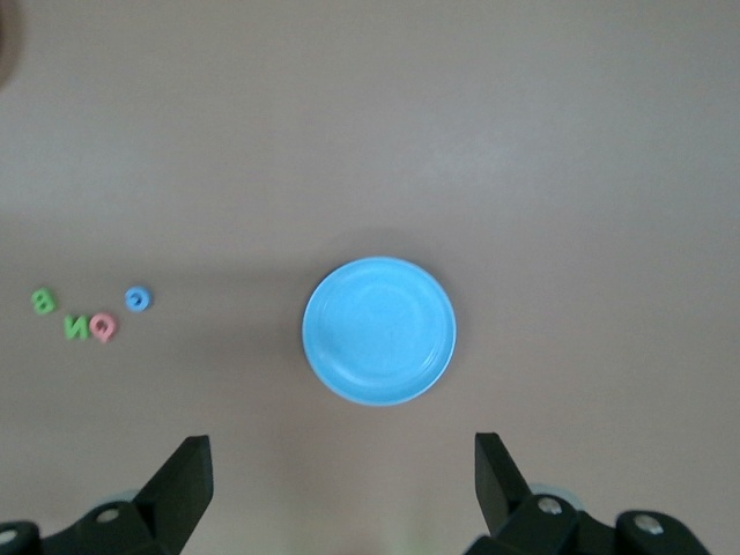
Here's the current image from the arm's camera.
> Which is the more faraway one, pixel column 386, row 534 or pixel column 540, row 187? Return JSON.
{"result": "pixel column 386, row 534"}
> Estimate depth: pixel column 319, row 237. Report lengths in centimeters. Round it. Return JSON.
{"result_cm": 59}
> Let me check the distance from pixel column 540, row 187 to pixel column 386, row 534. Report lengths in centimeters. Round it. Return JSON.
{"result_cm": 53}
> In this picture, how far from the camera is pixel column 139, row 171? Report lengths in centimeters. Round it. Return JSON.
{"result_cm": 58}
> how far is pixel column 552, row 401 from pixel column 319, row 237 in real life
Report lengths in centimeters. Round it. Return JSON.
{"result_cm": 39}
